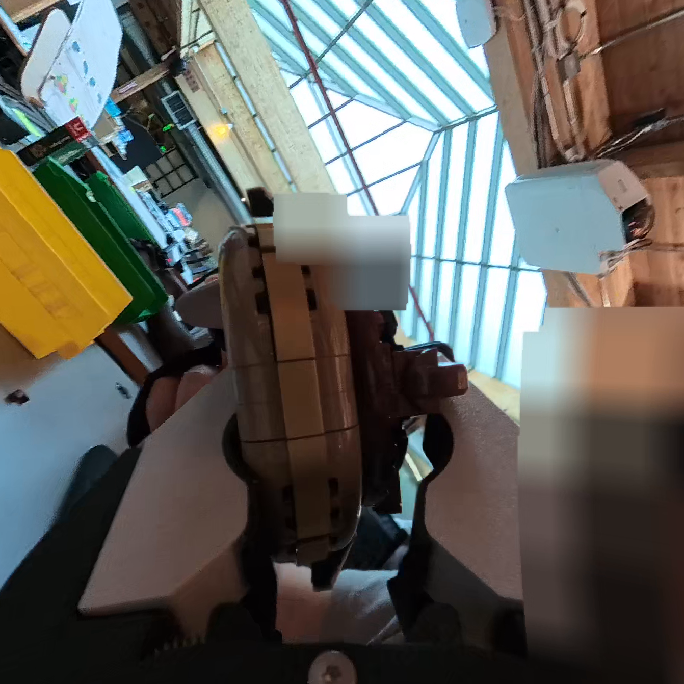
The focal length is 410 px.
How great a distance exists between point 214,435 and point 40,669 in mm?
50

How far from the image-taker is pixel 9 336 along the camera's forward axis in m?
0.48

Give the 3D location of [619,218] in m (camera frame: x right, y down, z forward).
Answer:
(1.247, -0.525, 1.929)

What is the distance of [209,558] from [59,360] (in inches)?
24.01

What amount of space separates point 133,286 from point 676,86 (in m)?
2.87

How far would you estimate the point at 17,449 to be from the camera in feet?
1.18

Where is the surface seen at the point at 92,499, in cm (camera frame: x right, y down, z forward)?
(-4.9, 3.1, 7.6)

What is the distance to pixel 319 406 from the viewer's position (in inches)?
3.48

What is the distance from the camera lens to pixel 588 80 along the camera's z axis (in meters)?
2.57

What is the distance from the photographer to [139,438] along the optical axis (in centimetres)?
21.7

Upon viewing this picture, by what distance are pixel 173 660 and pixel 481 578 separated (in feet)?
0.15

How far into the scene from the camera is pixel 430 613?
0.180 feet

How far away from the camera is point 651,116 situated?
7.811 feet

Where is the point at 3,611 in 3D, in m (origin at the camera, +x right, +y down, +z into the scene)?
(-0.051, 0.041, 0.057)

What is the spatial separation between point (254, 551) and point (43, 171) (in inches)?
35.60

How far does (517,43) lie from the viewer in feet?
7.83

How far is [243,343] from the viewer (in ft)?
0.29
